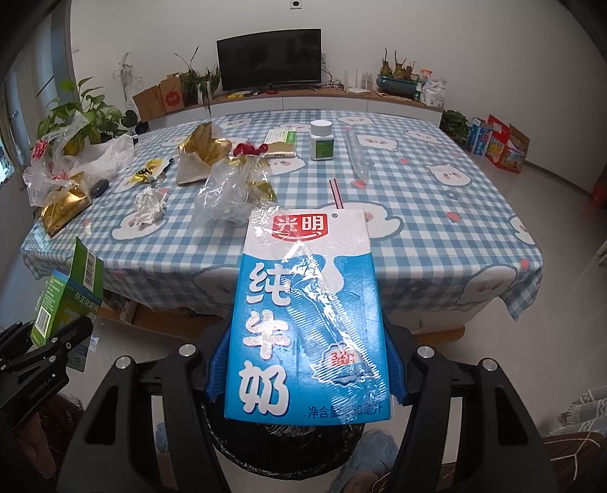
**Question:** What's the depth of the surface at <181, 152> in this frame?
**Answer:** Approximately 31.5 centimeters.

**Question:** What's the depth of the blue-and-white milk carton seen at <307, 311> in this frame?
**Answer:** Approximately 9.3 centimeters.

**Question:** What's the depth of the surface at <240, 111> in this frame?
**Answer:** Approximately 138.8 centimeters.

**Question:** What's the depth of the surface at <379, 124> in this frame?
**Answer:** Approximately 56.0 centimeters.

